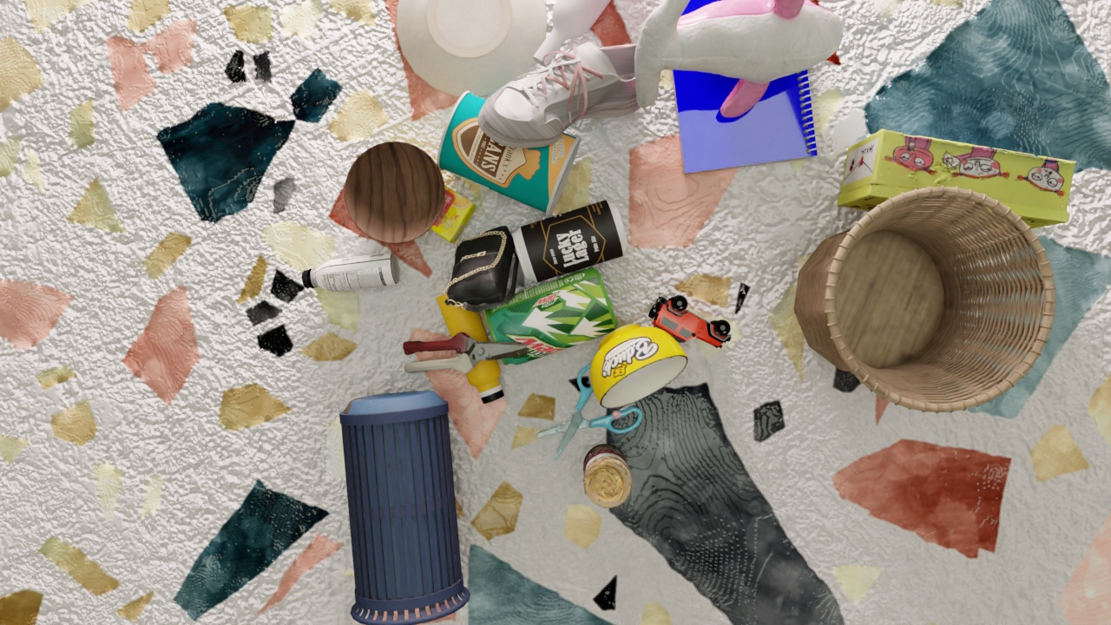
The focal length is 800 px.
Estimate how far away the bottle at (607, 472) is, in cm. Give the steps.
Endpoints: (608, 444), (608, 508)
True size ≈ 7.7 cm
Apparent size = 508 - 444 = 64 px
Depth = focal length * true size / apparent size = 800 * 7.7 / 64 = 96.2 cm
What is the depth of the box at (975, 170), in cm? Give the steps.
Endpoints: (843, 166), (1069, 193)
True size ≈ 26.3 cm
Apparent size = sqrt((1069 - 843)^2 + (193 - 166)^2) = 228 px
Depth = focal length * true size / apparent size = 800 * 26.3 / 228 = 92.3 cm
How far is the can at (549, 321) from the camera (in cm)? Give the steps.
Endpoints: (489, 338), (609, 298)
True size ≈ 15.3 cm
Apparent size = sqrt((609 - 489)^2 + (338 - 298)^2) = 126 px
Depth = focal length * true size / apparent size = 800 * 15.3 / 126 = 97.1 cm
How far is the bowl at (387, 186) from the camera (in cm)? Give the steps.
Endpoints: (342, 192), (444, 192)
True size ≈ 12.1 cm
Apparent size = 444 - 342 = 102 px
Depth = focal length * true size / apparent size = 800 * 12.1 / 102 = 94.9 cm
